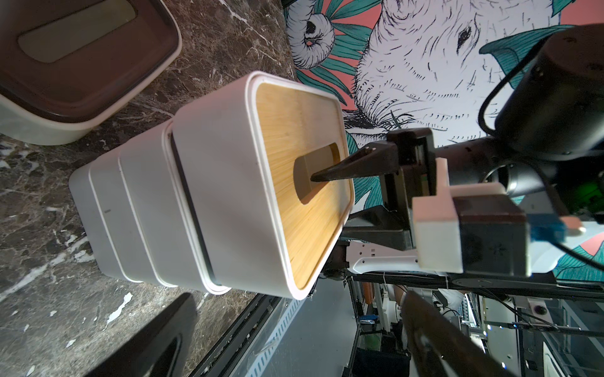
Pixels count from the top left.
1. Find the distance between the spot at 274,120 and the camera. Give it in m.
0.124 m
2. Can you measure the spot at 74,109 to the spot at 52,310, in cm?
17.6 cm
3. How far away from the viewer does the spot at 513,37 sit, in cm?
52.7 cm
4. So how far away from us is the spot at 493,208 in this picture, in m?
0.092 m
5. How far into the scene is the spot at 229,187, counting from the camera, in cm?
10.9 cm
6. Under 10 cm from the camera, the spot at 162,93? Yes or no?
no
